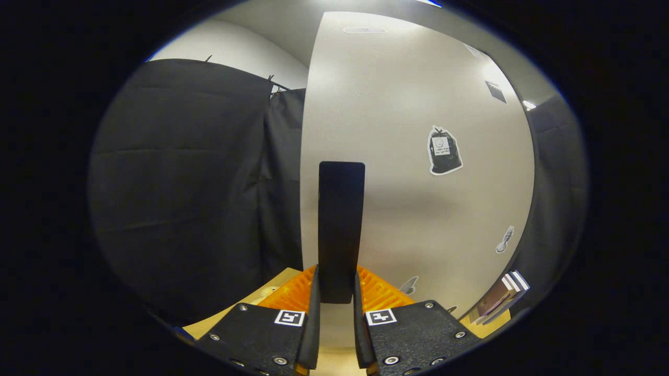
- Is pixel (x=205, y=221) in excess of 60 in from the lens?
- No
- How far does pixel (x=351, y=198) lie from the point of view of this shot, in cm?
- 12.2 cm
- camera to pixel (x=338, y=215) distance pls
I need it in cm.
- 12.4 cm
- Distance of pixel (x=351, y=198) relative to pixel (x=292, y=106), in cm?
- 129.9 cm
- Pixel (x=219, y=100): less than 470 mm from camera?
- No
